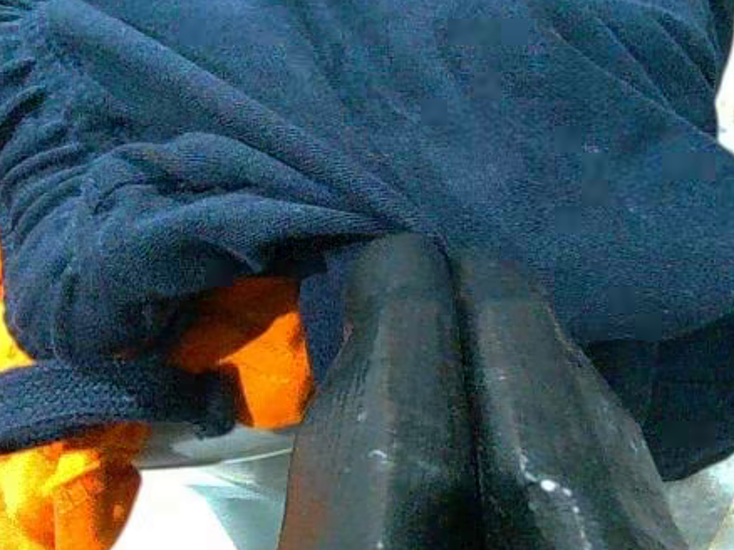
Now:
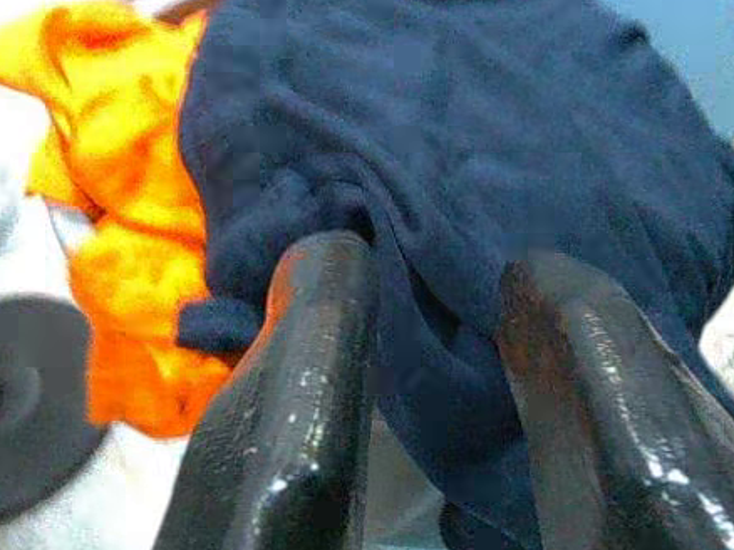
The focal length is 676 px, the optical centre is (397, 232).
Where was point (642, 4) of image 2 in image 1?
out of view
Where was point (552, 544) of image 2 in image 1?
on the gripper
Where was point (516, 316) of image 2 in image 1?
on the gripper
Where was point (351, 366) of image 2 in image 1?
on the gripper
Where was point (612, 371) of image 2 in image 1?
on the gripper
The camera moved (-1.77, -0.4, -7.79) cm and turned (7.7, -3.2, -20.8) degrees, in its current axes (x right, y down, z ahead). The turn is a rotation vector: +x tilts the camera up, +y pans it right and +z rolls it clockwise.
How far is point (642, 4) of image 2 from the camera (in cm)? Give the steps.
Match in image 1: out of view, so can't triangulate
Depth ≈ 44.0 cm
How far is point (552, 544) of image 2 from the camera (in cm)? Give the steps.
Match in image 1: it moves with the camera, so can't triangulate
Depth ≈ 7.6 cm
